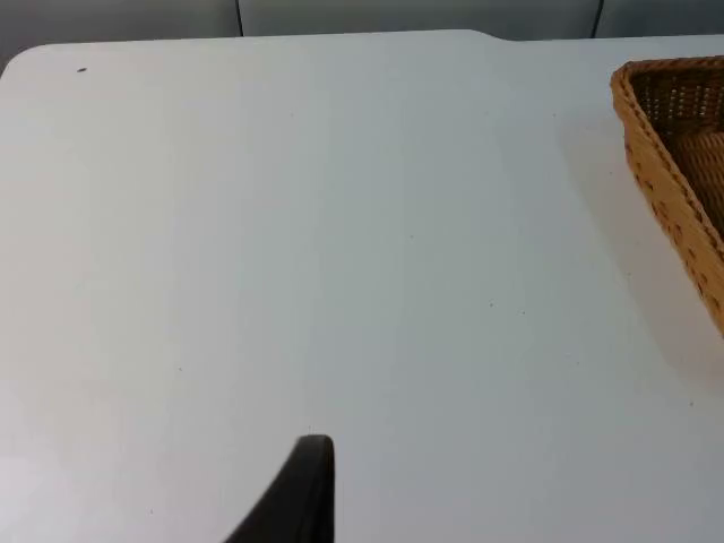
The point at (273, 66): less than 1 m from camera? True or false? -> true
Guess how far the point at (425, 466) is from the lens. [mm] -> 413
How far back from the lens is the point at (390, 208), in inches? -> 22.2
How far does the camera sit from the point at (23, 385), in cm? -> 45.0
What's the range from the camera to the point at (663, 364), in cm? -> 45.9
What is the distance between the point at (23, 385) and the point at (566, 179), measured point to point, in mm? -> 438
